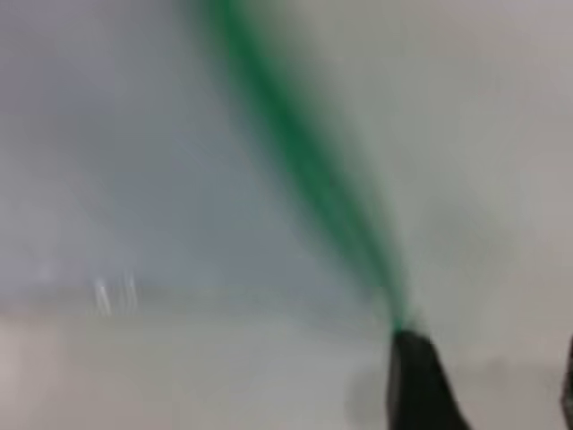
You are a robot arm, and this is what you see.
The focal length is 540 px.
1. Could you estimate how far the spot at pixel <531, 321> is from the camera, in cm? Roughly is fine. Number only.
21
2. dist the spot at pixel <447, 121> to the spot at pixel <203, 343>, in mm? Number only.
138
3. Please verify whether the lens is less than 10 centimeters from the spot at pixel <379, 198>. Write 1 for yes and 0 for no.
0
